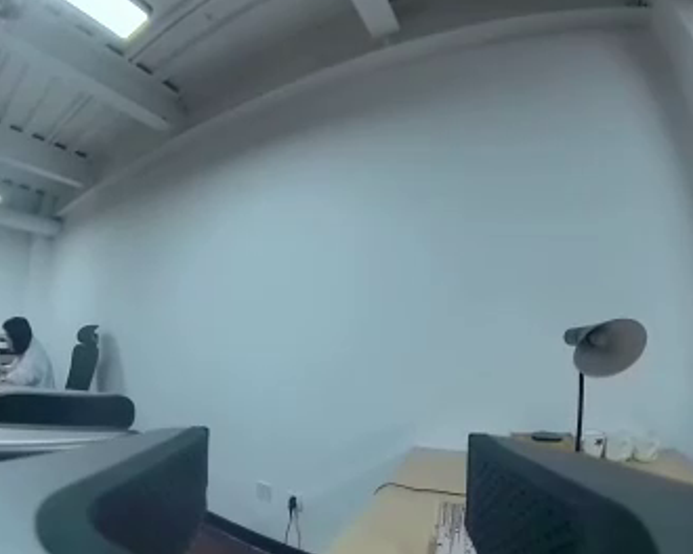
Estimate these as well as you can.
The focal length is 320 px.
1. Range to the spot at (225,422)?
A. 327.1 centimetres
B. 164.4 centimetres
B. 164.4 centimetres
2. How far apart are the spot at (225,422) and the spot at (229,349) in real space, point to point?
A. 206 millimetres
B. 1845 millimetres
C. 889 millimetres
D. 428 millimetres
D. 428 millimetres
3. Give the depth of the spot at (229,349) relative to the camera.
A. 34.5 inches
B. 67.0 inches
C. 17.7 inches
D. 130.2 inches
B. 67.0 inches
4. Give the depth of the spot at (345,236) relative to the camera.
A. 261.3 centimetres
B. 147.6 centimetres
B. 147.6 centimetres
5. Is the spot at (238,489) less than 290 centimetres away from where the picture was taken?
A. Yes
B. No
A. Yes
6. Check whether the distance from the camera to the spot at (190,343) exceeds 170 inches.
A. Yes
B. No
B. No
